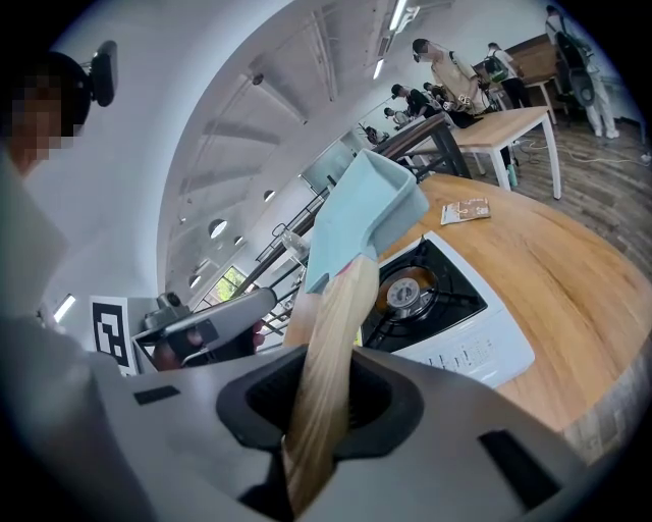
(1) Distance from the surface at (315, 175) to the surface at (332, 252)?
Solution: 6.54m or so.
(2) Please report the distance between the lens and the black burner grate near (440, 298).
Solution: Close to 0.21m.
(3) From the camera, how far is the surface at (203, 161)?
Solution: It's roughly 2.53m from the lens.
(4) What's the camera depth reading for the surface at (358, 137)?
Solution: I'd say 4.88m.
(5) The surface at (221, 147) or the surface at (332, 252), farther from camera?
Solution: The farther one is the surface at (221, 147).
